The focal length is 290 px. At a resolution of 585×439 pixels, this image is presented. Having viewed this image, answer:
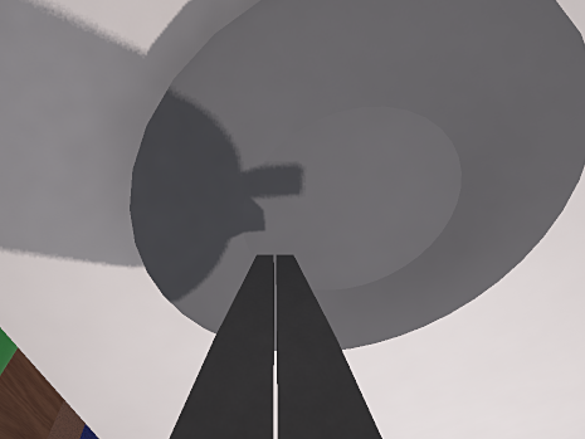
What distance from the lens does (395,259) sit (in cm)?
13.9

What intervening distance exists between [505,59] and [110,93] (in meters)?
0.111

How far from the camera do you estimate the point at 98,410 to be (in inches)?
7.75

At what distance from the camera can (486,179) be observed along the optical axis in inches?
4.40

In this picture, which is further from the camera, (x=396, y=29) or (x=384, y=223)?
(x=384, y=223)

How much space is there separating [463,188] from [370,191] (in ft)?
0.128

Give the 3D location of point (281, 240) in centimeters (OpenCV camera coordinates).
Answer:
(-0.5, 0.9, 12.0)

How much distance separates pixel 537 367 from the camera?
0.868ft

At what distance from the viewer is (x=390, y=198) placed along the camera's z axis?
115 mm

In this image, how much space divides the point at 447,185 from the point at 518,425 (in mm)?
453

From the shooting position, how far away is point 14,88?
77mm

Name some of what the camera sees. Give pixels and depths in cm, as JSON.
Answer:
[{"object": "plate", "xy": [366, 147], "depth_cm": 10.0}]

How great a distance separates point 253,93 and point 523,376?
35.0 cm

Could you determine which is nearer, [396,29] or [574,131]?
[396,29]

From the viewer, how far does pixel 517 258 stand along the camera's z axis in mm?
130

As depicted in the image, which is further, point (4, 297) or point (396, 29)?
point (4, 297)

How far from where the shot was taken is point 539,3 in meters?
0.069

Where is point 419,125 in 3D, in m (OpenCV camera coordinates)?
(0.043, -0.032, 0.098)
